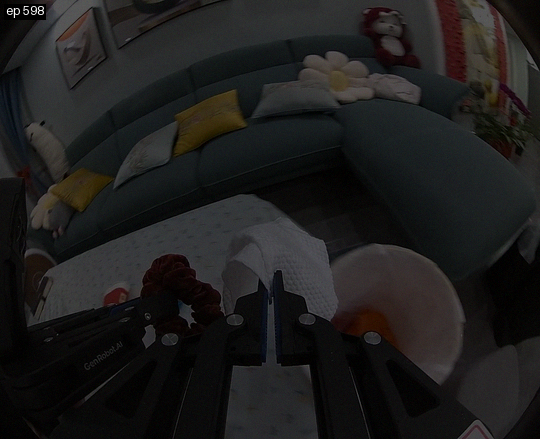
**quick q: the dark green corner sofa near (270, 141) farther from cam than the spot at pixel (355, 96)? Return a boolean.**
false

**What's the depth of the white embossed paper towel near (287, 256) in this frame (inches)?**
5.1 inches

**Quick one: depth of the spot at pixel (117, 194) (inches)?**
37.6 inches

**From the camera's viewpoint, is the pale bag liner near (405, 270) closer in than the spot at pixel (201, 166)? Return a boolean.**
true

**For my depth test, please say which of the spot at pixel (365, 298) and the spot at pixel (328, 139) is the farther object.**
the spot at pixel (328, 139)

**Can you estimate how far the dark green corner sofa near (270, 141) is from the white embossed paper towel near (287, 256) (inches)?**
33.4 inches

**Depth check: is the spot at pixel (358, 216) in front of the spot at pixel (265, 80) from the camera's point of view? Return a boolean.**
true

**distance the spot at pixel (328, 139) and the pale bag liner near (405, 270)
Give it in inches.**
28.7 inches

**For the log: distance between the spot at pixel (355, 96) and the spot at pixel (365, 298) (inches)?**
47.1 inches

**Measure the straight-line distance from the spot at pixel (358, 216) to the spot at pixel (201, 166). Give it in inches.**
31.1 inches

